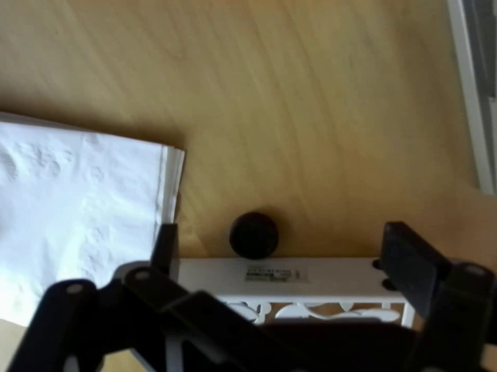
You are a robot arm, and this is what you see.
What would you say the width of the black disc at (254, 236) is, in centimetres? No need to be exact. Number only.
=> 3
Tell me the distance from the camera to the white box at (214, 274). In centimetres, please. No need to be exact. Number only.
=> 24
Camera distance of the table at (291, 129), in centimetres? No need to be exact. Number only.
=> 21
